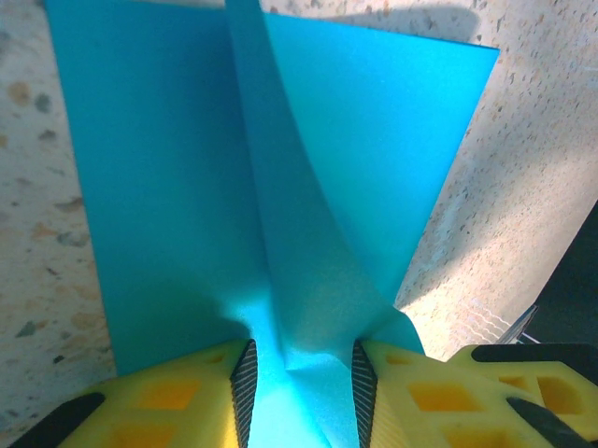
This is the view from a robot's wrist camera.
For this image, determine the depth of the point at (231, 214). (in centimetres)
6.9 centimetres
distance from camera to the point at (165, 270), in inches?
2.6 inches
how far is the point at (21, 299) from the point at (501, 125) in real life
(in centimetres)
15.6 centimetres
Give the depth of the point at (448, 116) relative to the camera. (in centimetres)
10.5 centimetres
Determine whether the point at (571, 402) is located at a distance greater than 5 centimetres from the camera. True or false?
true
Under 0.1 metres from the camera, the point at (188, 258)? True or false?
true
